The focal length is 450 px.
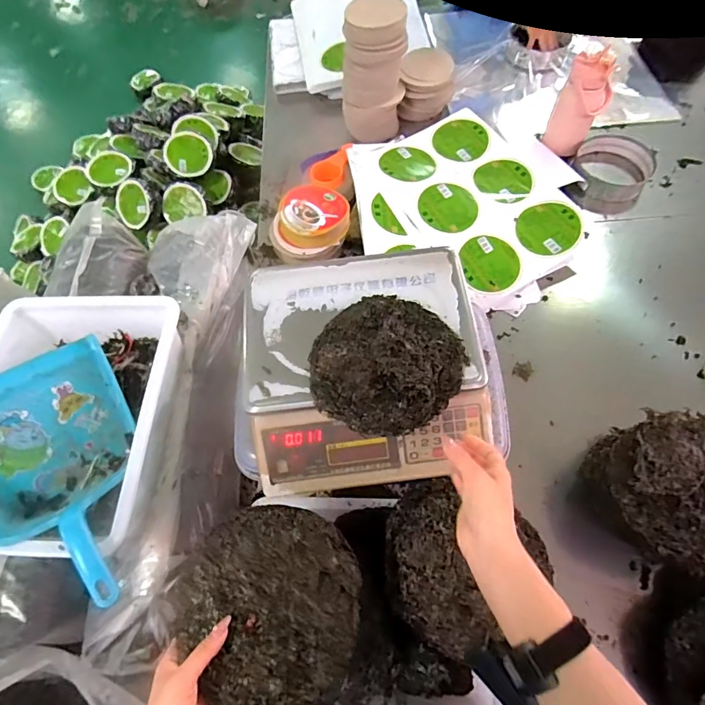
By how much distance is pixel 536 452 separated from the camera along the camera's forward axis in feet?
2.755

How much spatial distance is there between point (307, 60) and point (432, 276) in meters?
0.992

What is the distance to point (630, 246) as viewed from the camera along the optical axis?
1.011 metres

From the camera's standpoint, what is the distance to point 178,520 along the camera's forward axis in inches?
24.87

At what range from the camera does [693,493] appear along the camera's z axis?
64.1 centimetres

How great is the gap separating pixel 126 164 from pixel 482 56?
3.779 ft

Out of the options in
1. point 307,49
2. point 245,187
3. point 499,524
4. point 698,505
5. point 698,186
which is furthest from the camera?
point 245,187

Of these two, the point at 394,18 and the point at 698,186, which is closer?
the point at 394,18

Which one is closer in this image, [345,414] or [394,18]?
[345,414]

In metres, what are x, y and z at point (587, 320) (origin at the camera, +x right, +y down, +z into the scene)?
(0.478, -0.065, 0.918)

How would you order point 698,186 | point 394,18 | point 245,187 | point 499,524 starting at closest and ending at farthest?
point 499,524
point 394,18
point 698,186
point 245,187

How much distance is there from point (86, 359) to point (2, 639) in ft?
1.195

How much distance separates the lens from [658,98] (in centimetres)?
123.5

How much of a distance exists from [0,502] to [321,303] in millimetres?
487

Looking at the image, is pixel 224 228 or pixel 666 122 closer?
pixel 224 228

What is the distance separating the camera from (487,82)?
141.1cm

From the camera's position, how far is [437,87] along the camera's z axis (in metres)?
1.137

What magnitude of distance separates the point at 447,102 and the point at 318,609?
3.892ft

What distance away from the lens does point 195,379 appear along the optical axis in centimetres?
75.2

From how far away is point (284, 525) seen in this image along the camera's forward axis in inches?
20.60

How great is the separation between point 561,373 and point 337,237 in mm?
517

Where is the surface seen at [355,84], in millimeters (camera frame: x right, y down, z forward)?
(6, -636, 1069)

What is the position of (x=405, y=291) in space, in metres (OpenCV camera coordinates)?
(0.077, -0.088, 0.644)
